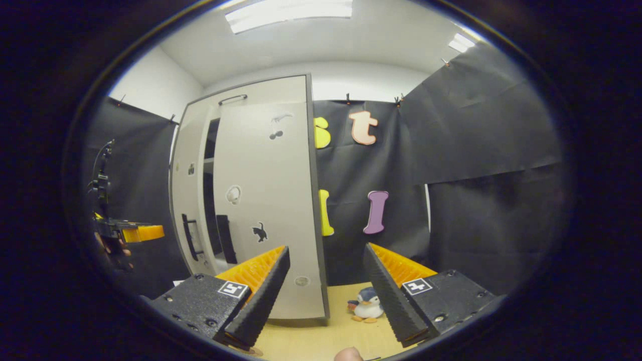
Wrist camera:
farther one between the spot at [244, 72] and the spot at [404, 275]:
the spot at [244, 72]
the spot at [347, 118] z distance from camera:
1.04 meters
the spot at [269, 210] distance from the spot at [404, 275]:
0.37 meters
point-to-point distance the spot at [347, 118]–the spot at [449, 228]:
1.05 meters
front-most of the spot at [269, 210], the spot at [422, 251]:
the spot at [269, 210]
